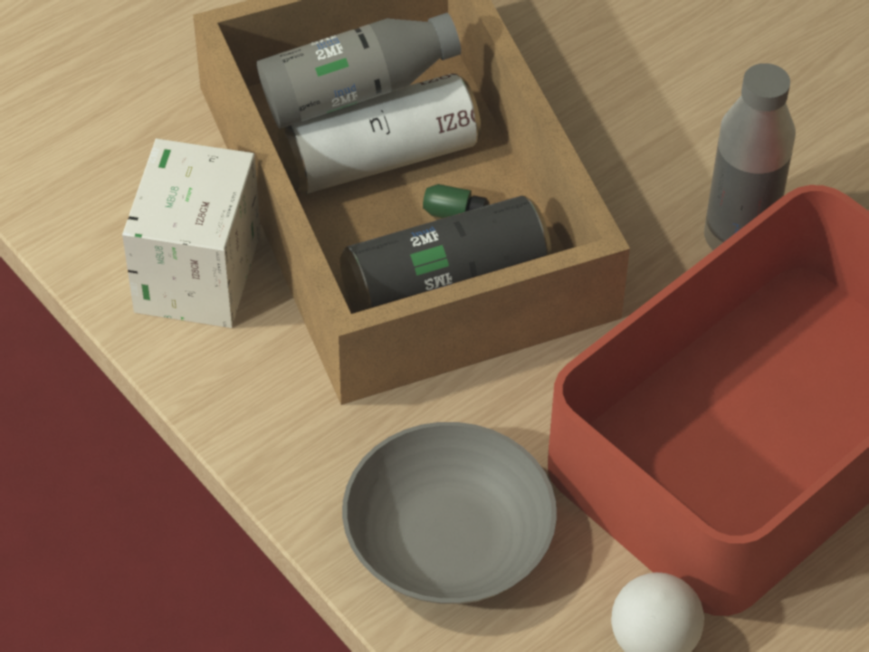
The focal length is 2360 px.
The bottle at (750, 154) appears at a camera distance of 1.53 meters.
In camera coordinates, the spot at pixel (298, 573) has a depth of 1.47 meters.
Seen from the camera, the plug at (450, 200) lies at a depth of 1.62 meters.
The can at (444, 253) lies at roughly 1.55 meters from the camera.
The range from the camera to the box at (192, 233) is 1.52 meters.
